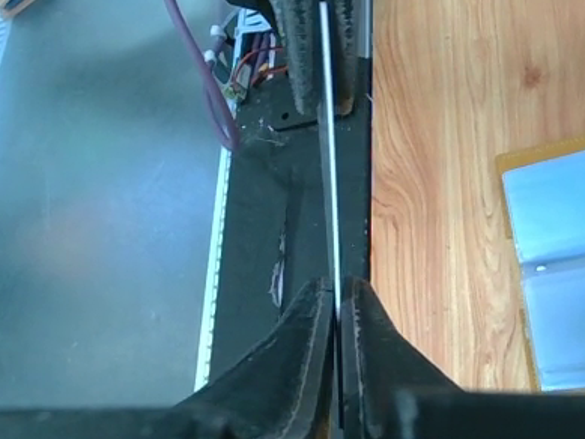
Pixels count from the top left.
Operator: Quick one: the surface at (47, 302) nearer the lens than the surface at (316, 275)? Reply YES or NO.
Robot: NO.
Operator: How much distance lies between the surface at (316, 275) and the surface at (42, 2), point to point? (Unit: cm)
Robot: 53.6 centimetres.
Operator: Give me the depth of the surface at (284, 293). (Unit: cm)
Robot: 44.6 centimetres.
